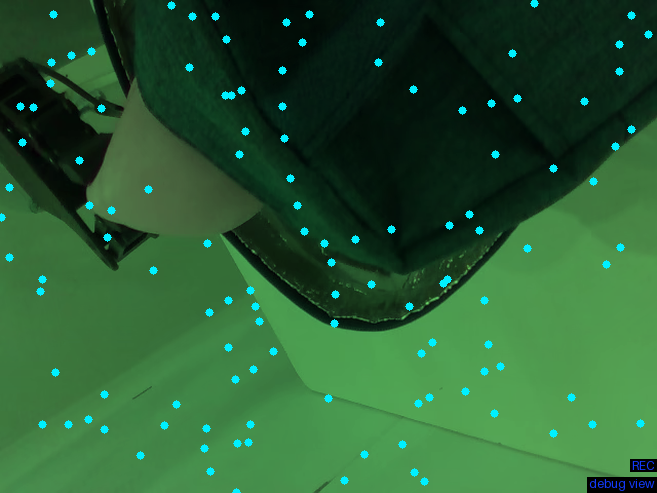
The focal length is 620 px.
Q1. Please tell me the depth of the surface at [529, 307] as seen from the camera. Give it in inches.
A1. 16.0 inches

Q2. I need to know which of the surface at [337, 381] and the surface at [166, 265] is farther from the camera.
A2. the surface at [166, 265]

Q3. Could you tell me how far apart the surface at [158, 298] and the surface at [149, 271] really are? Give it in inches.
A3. 2.7 inches

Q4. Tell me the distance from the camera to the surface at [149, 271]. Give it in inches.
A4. 60.9 inches

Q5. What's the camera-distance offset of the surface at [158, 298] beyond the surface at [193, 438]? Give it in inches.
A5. 26.4 inches

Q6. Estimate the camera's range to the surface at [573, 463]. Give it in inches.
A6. 17.9 inches

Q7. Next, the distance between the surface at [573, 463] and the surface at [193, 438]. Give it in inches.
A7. 22.3 inches

